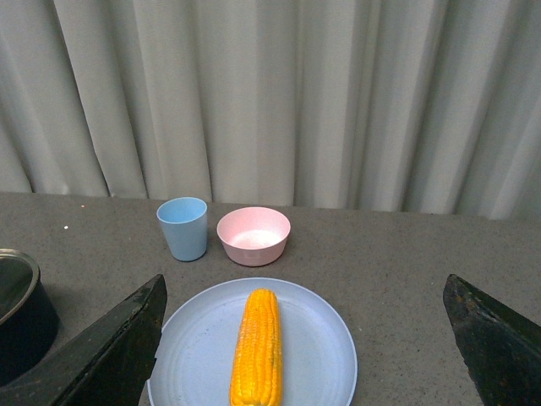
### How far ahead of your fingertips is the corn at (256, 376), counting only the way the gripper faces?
Estimated 0.120 m.

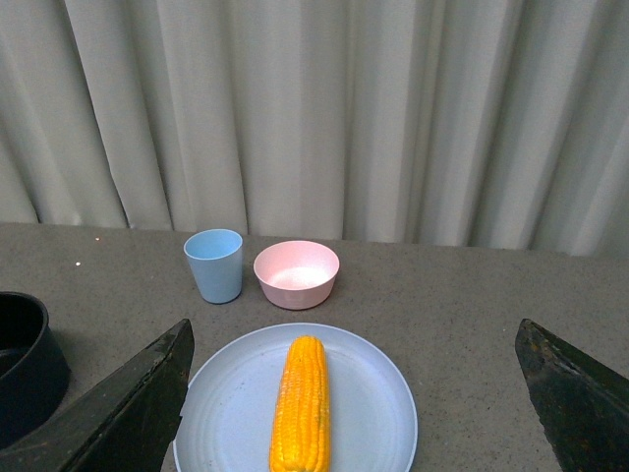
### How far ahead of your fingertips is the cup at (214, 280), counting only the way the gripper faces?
Estimated 0.351 m.

